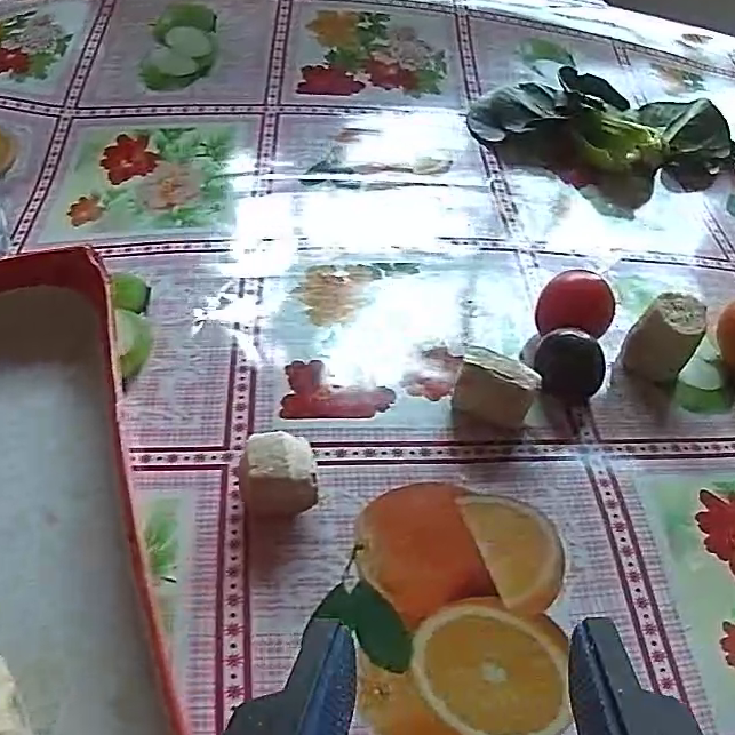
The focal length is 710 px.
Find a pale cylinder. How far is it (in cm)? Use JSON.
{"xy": [663, 333], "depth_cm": 25.8}
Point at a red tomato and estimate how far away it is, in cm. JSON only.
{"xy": [574, 302], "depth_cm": 26.6}
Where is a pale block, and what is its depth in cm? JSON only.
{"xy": [495, 388], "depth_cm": 23.6}
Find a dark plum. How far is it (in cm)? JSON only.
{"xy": [568, 361], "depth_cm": 25.5}
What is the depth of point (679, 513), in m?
0.24
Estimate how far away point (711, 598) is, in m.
0.22
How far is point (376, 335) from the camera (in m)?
0.27
